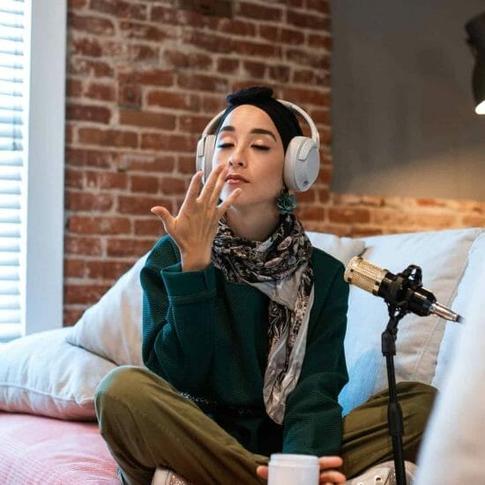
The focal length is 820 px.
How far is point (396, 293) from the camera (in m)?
1.328
